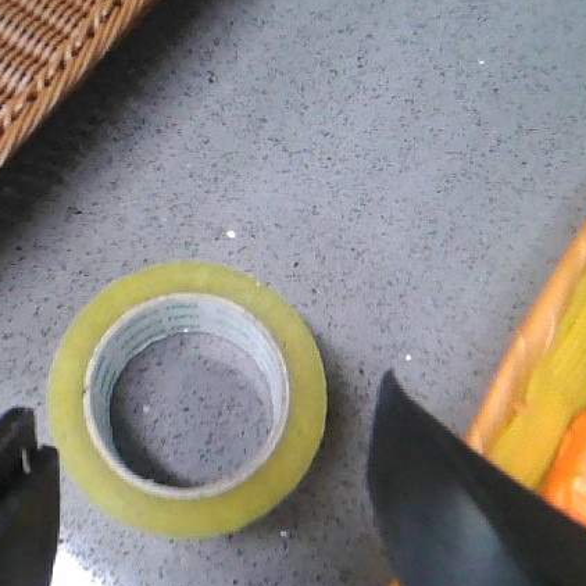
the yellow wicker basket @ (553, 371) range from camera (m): 0.276
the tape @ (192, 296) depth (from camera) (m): 0.289
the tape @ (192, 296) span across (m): 0.109
